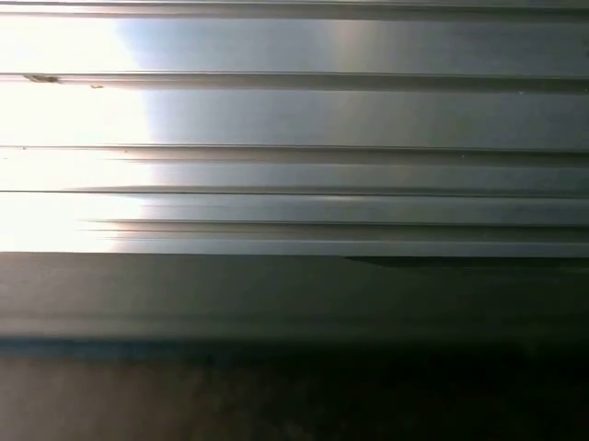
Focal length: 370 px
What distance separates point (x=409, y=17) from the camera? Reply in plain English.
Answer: The photo places point (x=409, y=17) at a depth of 19.7 centimetres.
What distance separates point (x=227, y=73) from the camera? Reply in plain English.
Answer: The photo places point (x=227, y=73) at a depth of 20.1 centimetres.
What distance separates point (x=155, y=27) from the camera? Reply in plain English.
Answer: The photo places point (x=155, y=27) at a depth of 19.6 centimetres.
